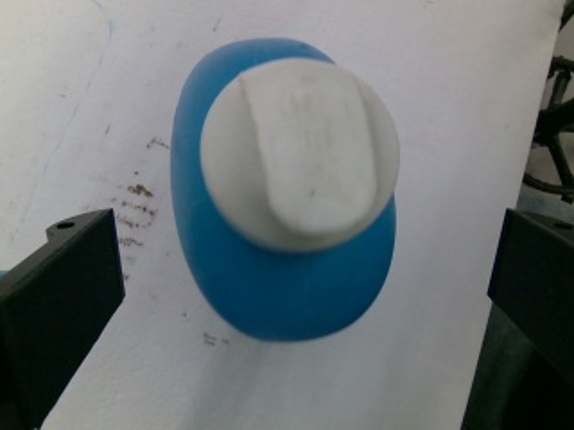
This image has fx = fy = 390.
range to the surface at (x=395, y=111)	27 centimeters
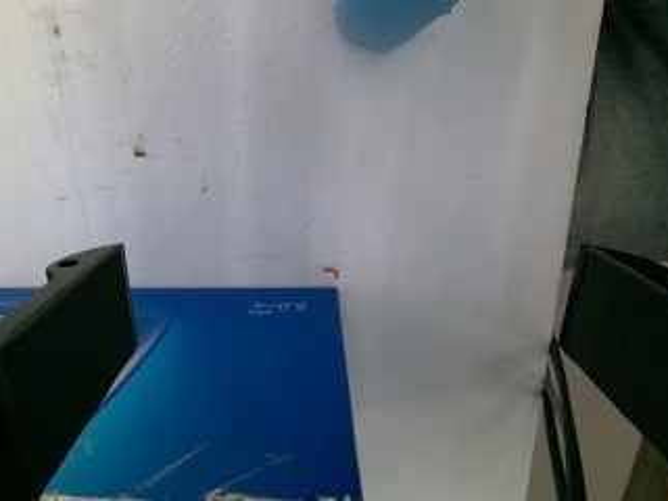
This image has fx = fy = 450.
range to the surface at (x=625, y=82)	35 centimeters
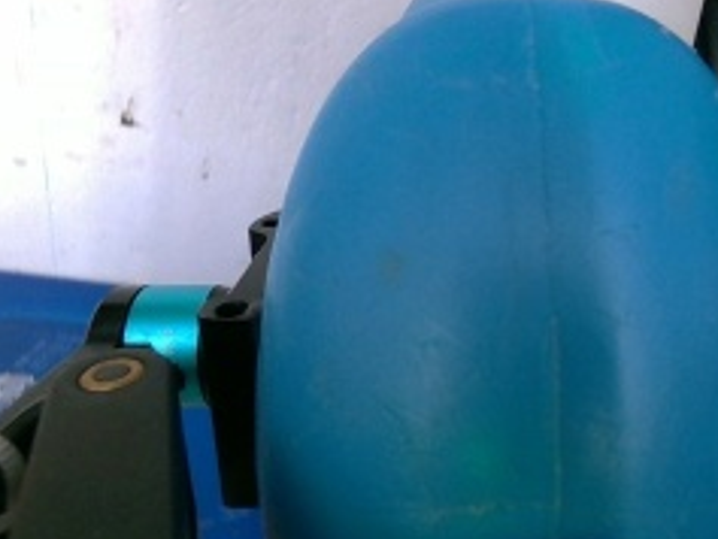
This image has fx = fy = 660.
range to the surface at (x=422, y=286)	6 centimeters
